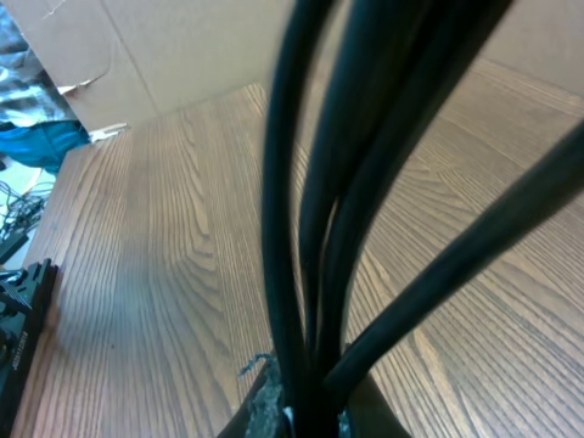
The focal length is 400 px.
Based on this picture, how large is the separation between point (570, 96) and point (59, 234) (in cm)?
76.7

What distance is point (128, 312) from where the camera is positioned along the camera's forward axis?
449 millimetres

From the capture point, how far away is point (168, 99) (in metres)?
0.867

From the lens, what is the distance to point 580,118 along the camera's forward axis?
0.477 metres

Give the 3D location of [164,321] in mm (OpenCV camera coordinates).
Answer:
(-130, 106, 422)

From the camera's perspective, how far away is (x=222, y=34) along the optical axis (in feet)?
2.707

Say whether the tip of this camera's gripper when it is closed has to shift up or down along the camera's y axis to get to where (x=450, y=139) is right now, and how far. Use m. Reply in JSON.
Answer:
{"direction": "up", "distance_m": 0.143}

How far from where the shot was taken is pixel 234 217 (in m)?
0.525

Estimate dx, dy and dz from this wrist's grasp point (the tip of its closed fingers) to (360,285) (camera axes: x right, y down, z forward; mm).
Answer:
(59, 30, 288)

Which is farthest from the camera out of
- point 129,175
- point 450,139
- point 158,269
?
point 129,175

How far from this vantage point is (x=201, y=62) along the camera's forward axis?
0.846m

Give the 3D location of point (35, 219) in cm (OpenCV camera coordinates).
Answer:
(-145.5, 0.3, 238.3)

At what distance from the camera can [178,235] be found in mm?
529

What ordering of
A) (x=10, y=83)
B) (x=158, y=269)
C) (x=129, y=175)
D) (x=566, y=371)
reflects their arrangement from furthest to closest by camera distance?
(x=10, y=83)
(x=129, y=175)
(x=158, y=269)
(x=566, y=371)

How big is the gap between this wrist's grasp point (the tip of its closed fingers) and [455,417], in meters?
0.232

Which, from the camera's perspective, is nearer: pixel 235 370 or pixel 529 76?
pixel 235 370

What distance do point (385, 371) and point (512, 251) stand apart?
170 mm

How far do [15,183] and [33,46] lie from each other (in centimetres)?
248.9

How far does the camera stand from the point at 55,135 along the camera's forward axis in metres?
0.908

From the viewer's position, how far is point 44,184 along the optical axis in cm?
269.8

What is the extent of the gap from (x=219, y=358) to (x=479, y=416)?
0.730 ft

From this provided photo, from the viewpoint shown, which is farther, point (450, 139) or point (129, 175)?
point (129, 175)

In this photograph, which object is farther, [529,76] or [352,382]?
[529,76]

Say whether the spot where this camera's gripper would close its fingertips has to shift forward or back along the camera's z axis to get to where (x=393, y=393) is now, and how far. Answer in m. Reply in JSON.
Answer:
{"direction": "forward", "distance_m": 0.202}

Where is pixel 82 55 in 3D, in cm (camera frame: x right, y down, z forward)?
(-39.5, -31.0, 77.9)

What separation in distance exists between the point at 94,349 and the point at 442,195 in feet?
1.343

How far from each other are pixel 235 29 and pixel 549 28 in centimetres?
58.1
